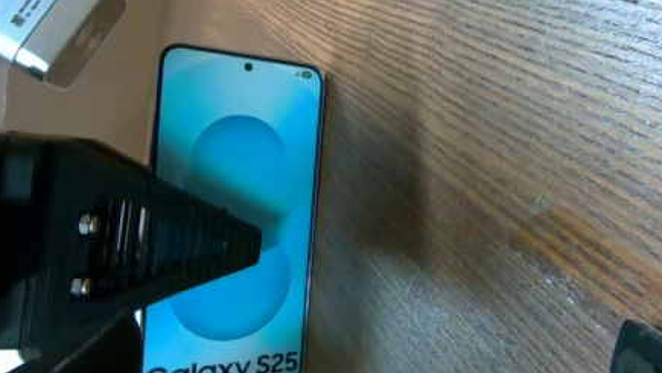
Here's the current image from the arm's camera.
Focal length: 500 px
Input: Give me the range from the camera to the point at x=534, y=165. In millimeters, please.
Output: roughly 116 mm
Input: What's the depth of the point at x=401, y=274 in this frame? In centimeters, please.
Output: roughly 16 cm
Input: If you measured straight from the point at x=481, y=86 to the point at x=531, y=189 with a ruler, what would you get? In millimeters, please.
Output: roughly 34 mm
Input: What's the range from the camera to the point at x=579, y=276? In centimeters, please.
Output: roughly 10 cm
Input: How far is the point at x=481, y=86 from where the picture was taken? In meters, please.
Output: roughly 0.13 m
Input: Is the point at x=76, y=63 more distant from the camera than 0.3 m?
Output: no
